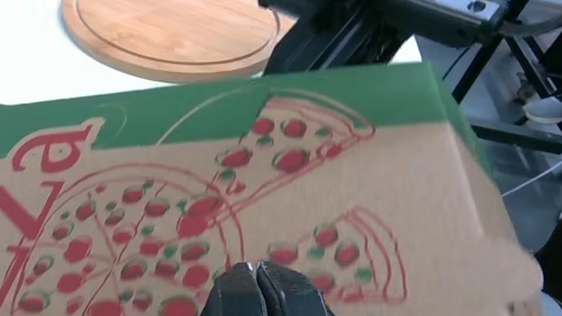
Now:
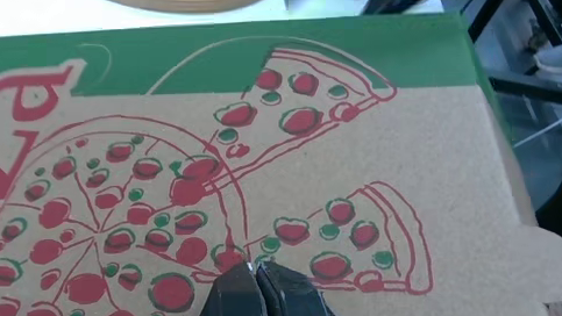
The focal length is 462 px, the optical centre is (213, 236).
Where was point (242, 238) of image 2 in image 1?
out of view
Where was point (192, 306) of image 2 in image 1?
out of view
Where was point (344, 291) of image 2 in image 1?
out of view
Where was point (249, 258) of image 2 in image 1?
out of view
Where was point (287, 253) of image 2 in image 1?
out of view
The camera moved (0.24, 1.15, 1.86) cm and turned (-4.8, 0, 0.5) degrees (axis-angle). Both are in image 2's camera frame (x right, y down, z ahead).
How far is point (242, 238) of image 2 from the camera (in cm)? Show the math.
In image 1: out of view, so can't triangulate
Depth by eye ~ 11.6 cm
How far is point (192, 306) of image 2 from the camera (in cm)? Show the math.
In image 1: out of view, so can't triangulate
Depth by eye ~ 10.8 cm
